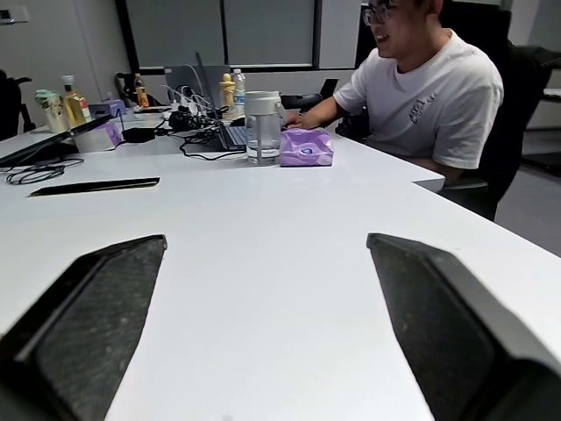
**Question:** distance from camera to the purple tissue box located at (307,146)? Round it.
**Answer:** The purple tissue box located at (307,146) sits about 23 in away.

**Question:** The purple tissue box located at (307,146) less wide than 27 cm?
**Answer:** Yep

